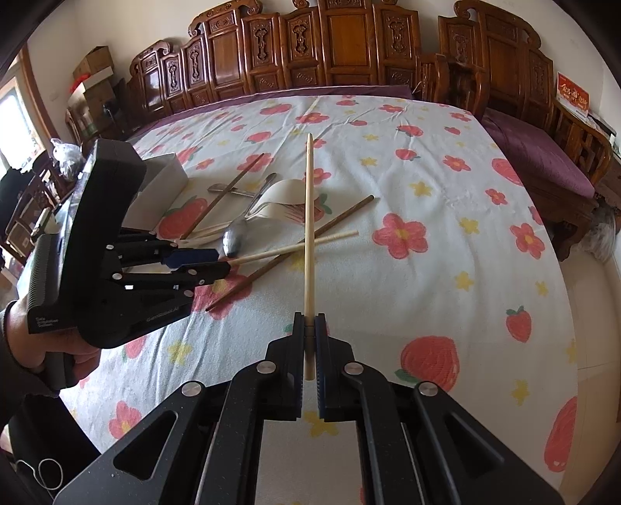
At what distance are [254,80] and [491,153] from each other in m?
1.27

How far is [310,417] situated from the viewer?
141 mm

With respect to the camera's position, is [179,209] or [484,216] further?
[179,209]

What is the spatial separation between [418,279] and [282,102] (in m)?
0.57

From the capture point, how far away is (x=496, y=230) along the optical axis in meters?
0.21

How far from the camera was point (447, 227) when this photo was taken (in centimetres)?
21.9

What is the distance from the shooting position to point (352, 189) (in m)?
0.27

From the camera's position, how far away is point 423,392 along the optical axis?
0.06 meters

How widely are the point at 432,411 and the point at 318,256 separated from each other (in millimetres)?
175

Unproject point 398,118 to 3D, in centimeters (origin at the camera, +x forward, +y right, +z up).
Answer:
(39.0, 17.8, 28.6)

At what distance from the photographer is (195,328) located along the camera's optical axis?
193 mm

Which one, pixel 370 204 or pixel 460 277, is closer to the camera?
pixel 460 277

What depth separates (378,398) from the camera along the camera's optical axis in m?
0.06

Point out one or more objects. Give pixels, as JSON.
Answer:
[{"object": "pale chopstick", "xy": [308, 233]}]

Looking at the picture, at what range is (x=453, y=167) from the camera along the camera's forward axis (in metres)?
0.28

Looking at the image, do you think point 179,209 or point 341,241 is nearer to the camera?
point 341,241

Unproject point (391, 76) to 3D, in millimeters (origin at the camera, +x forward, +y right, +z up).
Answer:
(846, 395, 896)

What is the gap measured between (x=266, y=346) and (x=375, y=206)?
0.18m
